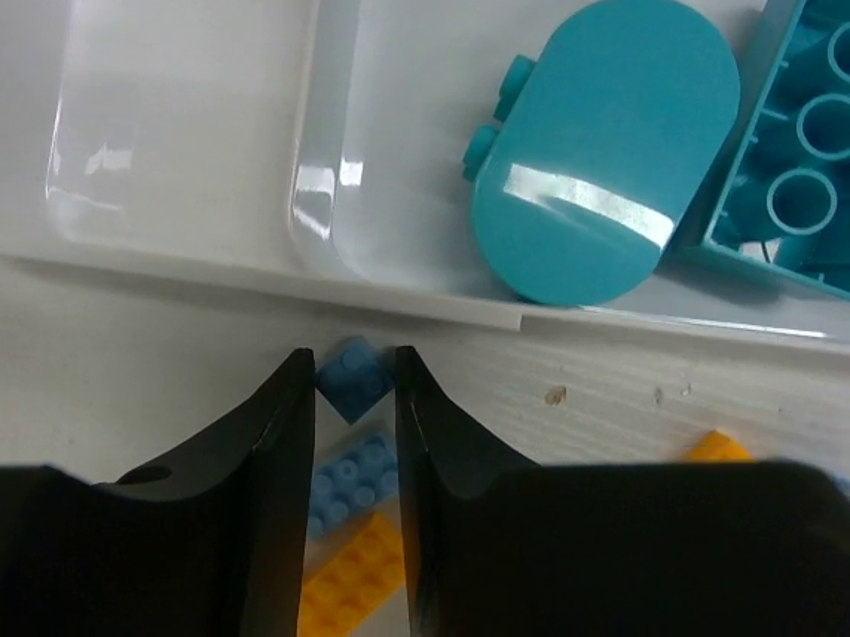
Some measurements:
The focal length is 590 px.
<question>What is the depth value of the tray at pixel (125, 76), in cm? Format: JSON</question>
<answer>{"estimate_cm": 16.3}</answer>
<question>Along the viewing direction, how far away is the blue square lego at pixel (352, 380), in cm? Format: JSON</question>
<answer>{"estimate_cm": 14.9}</answer>
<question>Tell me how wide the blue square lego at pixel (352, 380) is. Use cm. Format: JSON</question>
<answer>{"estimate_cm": 1.7}</answer>
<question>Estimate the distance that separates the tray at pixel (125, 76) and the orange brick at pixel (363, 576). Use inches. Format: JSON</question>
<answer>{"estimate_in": 5.8}</answer>
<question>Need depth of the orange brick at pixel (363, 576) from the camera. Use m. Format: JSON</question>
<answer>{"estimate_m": 0.146}</answer>
